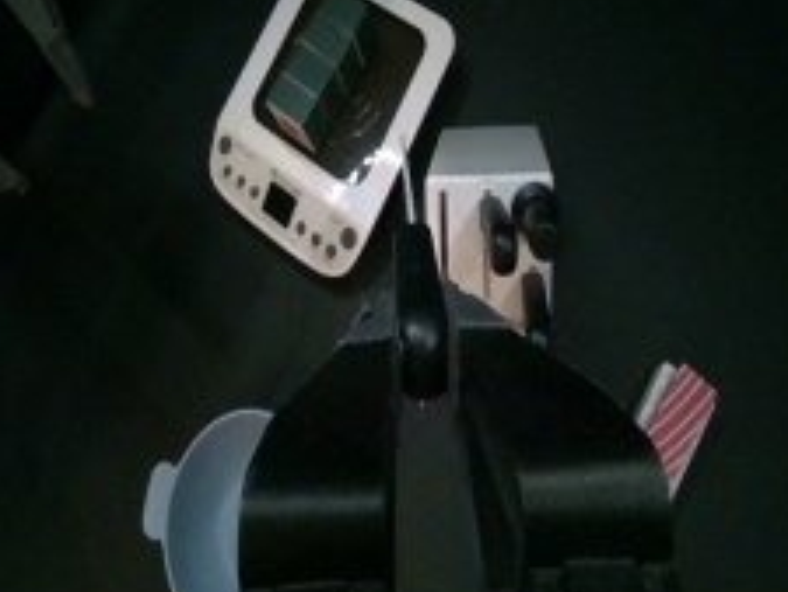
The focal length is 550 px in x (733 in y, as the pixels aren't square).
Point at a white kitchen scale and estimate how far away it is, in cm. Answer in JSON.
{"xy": [344, 75], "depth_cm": 36.1}
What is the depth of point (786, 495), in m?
0.311
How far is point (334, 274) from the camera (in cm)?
36.5
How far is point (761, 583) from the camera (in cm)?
30.3
